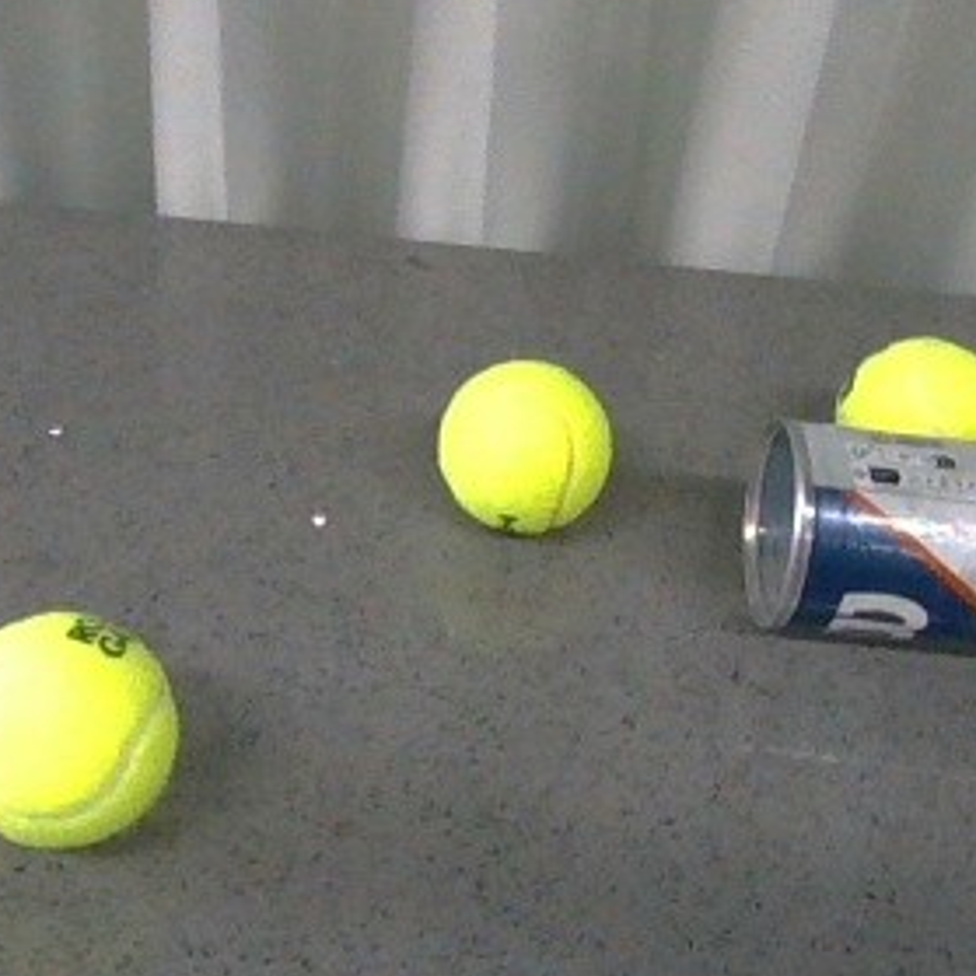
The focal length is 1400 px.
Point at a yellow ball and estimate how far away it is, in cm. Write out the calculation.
Location: (54, 704)
Opposite edges: (59, 613), (59, 848)
Span in pixels = 848 - 613 = 235 px
True span ≈ 6.4 cm
Distance from the camera = focal length · true span / span in pixels = 1400 · 6.4 / 235 = 38.1 cm
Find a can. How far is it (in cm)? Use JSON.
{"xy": [879, 536], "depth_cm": 46.8}
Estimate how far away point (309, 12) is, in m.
0.704
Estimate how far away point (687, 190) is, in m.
0.725
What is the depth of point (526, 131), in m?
0.713
